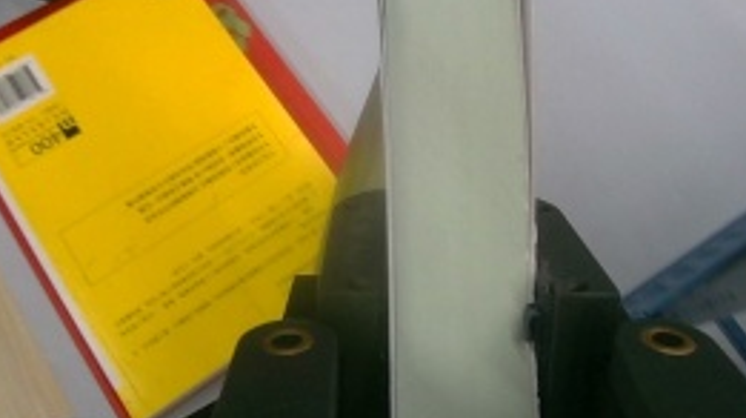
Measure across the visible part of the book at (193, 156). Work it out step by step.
Actual size ≈ 16.7 cm
Edges: (26, 251), (305, 94)
Apparent size = √((305 − 26)² + (251 − 94)²) = 320 px
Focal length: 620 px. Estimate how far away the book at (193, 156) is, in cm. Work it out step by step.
Distance from the camera = focal length × actual size / apparent size = 620 × 16.7 / 320 = 32.4 cm
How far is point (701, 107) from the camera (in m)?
0.385
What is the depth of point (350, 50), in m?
0.383
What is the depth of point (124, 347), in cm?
29.5
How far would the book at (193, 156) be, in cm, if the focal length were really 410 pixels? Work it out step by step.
Distance from the camera = focal length × actual size / apparent size = 410 × 16.7 / 320 = 21.4 cm
